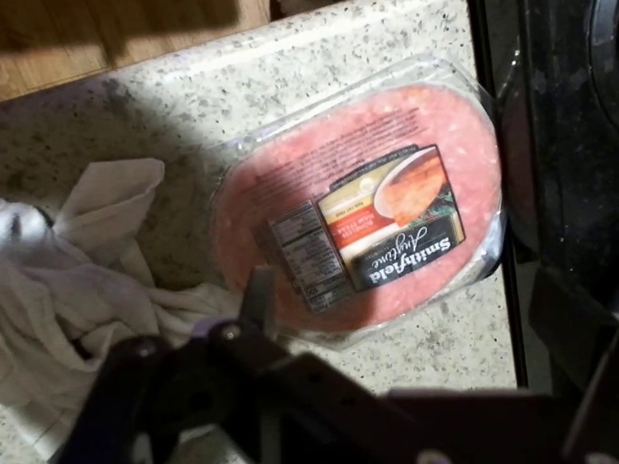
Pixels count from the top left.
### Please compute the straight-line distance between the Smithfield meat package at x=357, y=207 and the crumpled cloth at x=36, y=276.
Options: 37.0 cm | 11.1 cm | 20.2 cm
20.2 cm

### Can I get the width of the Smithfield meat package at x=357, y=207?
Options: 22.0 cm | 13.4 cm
22.0 cm

